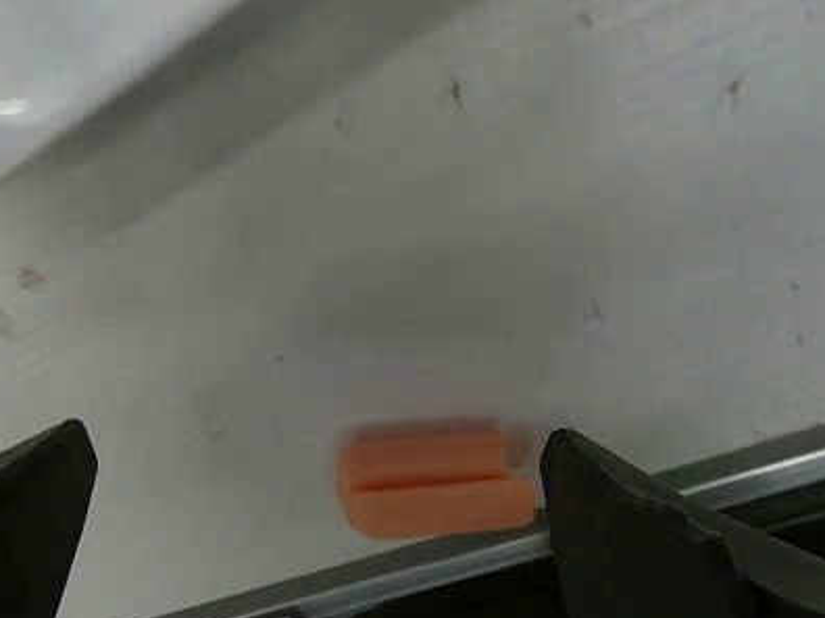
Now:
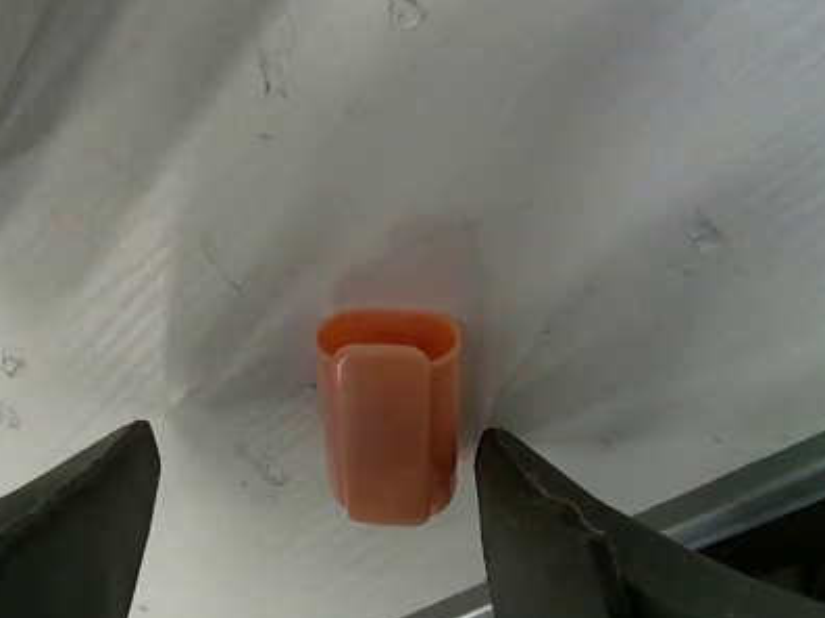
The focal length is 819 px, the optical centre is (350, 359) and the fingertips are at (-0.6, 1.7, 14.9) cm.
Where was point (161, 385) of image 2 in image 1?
[155, 329]
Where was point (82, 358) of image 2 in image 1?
[95, 289]
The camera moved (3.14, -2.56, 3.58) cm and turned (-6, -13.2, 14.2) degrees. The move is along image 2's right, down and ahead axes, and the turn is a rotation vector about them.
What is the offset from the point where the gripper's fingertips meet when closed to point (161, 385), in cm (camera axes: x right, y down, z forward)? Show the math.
Same point in image 1: (155, 329)
Lens distortion: small
With the camera's turn undone = (155, 329) rotated by (6, 13.2, -14.2) degrees = (333, 270)
Disparity in x = 333 - 161 = 172 px
Pixels from centre = 333 - 350 = -17 px
Depth = (focal length · move right - pixels from centre · move ahead) / disparity = (819 · 3.14 - (-17) · 3.58) / 172 = (2571.66 - (-60.86)) / 172 = 2632.52 / 172 = 15.3 cm
Right of the camera = (x - centre x) · depth / focal length = (161 - 350) · 15.3 / 819 = -3.5 cm
Down from the camera = (y - centre y) · depth / focal length = (385 - 359) · 15.3 / 819 = 0.5 cm
From the fingertips = (right, down, depth) - fingertips = (-3.5, 0.5, 15.3) - (-0.6, 1.7, 14.9) = (-2.9, -1.2, 0.4) cm
Between the fingers? maybe
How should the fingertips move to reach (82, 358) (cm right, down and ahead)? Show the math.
Same point in image 1: (95, 289)
Lens distortion: small
With the camera's turn undone = (95, 289) rotated by (6, 13.2, -14.2) degrees = (269, 247)
Disparity in x = 269 - 82 = 187 px
Pixels from centre = 269 - 350 = -81 px
Depth = (focal length · move right - pixels from centre · move ahead) / disparity = (819 · 3.14 - (-81) · 3.58) / 187 = (2571.66 - (-289.98)) / 187 = 2861.64 / 187 = 15.3 cm
Right of the camera = (x - centre x) · depth / focal length = (82 - 350) · 15.3 / 819 = -5.0 cm
Down from the camera = (y - centre y) · depth / focal length = (358 - 359) · 15.3 / 819 = 0.0 cm
From the fingertips = (right, down, depth) - fingertips = (-5.0, 0.0, 15.3) - (-0.6, 1.7, 14.9) = (-4.4, -1.7, 0.4) cm
Between the fingers? maybe
